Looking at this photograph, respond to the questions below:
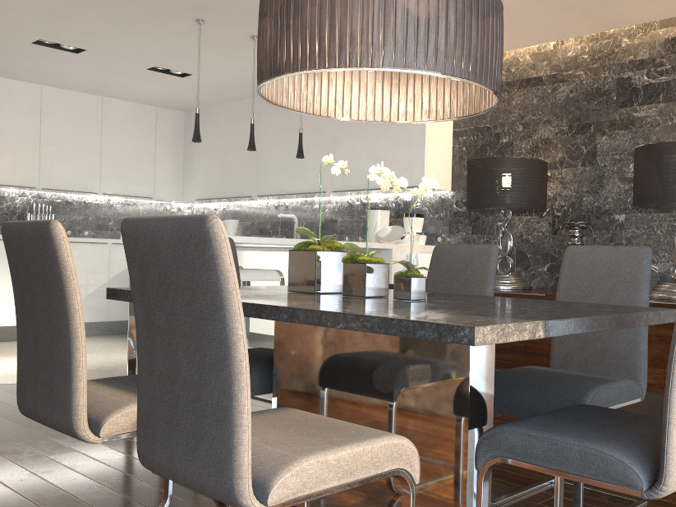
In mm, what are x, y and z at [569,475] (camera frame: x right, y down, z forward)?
(530, 509, 1613)

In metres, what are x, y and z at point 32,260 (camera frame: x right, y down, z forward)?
(-0.80, 0.02, 1.98)

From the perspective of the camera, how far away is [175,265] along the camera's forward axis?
1.45m

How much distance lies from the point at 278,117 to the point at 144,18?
2232mm

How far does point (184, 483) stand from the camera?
59.5 inches

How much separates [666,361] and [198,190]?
566 cm

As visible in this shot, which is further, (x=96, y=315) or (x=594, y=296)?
(x=96, y=315)

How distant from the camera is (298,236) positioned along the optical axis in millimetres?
7191

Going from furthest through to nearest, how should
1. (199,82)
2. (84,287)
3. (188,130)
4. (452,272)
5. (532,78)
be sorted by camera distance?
(188,130) > (84,287) > (199,82) > (532,78) > (452,272)

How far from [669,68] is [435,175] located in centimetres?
197

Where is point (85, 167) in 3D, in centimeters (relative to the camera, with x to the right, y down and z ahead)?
(-260, -89, 776)

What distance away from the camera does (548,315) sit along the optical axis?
5.83 ft

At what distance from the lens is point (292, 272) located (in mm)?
2590

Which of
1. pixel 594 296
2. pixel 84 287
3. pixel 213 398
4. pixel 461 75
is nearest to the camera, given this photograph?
pixel 213 398

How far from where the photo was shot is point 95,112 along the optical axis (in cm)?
783

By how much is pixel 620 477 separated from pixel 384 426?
0.87 meters

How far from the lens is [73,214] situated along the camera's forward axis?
26.4 ft

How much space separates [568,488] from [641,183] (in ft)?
7.21

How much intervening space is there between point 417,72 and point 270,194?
5.38 metres

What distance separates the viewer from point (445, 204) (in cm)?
607

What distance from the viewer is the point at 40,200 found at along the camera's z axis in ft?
25.6

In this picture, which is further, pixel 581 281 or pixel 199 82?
pixel 199 82

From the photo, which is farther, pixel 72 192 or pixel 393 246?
pixel 72 192
